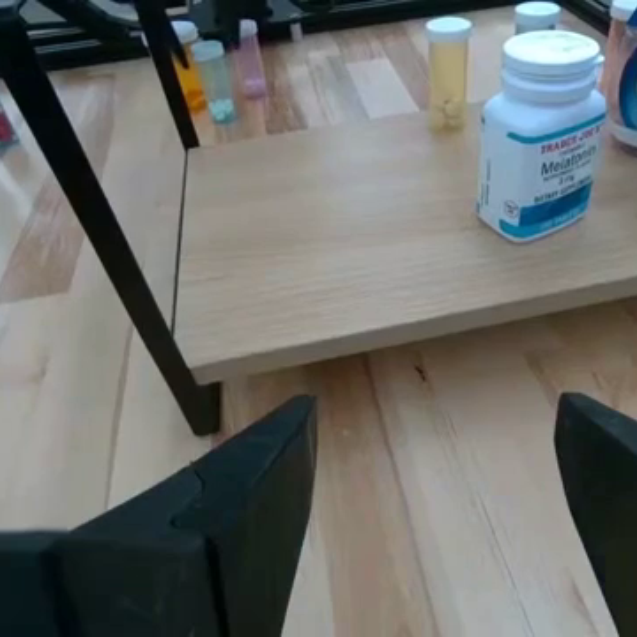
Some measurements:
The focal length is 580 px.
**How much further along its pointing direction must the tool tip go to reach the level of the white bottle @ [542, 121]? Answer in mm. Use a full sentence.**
The axial distance from the jaws to the white bottle @ [542, 121] is 154mm.

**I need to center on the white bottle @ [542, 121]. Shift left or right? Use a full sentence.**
To grasp the white bottle @ [542, 121], the jaws have to slide right.

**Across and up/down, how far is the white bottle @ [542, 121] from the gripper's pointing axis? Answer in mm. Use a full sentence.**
To center the white bottle @ [542, 121] on the tool axis, the gripper moves 52mm to the right and 49mm up.

